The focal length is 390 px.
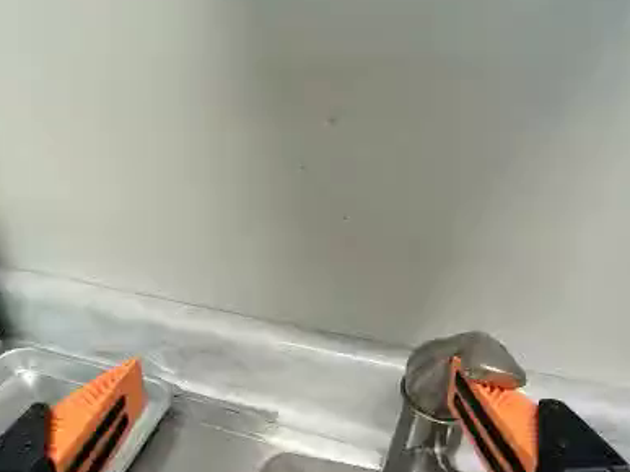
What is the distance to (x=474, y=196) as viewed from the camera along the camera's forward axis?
29.4 centimetres

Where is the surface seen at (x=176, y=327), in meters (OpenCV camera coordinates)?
(-0.150, 0.100, 0.403)

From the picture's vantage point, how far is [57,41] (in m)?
0.313

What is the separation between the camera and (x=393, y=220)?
0.317 metres

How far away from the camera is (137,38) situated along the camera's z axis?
297mm

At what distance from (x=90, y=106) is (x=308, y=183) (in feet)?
0.649

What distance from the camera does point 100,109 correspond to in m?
0.332

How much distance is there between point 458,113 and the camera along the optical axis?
0.891 feet

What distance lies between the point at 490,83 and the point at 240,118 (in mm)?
174

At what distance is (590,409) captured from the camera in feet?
1.069

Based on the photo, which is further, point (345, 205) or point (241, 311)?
point (241, 311)

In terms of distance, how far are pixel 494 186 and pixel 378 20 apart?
13.5 cm

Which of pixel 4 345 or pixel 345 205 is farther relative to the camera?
pixel 4 345

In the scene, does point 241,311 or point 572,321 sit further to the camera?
point 241,311

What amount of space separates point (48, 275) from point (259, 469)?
0.338 meters

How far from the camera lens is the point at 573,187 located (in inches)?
10.86

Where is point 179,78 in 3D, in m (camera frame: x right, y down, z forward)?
(-0.104, -0.118, 0.305)
